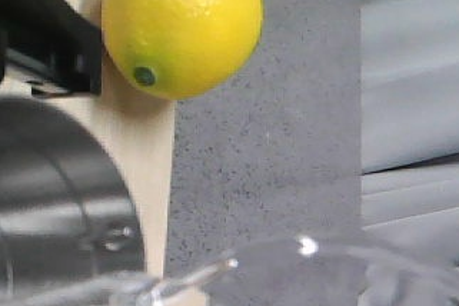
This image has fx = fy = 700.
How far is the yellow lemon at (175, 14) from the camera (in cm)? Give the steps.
True span: about 6.7 cm
Edges: (100, 14), (262, 14)
Span in pixels = 262 - 100 = 162 px
Depth = focal length * true span / span in pixels = 700 * 6.7 / 162 = 29.0 cm
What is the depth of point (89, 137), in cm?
15.5
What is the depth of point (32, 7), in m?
0.16
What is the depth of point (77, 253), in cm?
12.1
